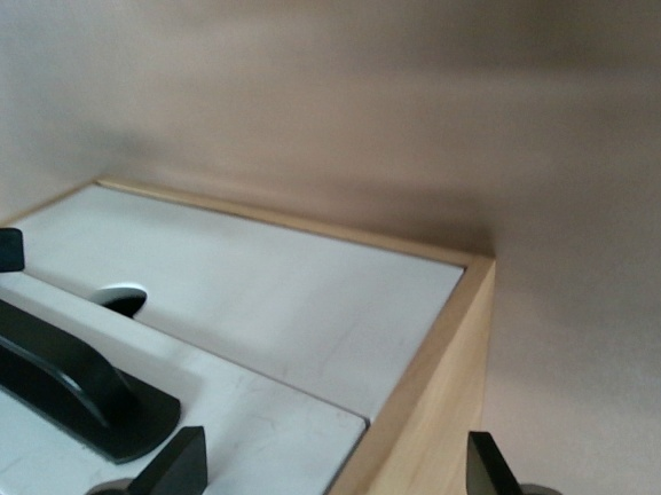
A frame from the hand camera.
> Does reaching the handle at (80, 391) mean moving the hand left or right?
left
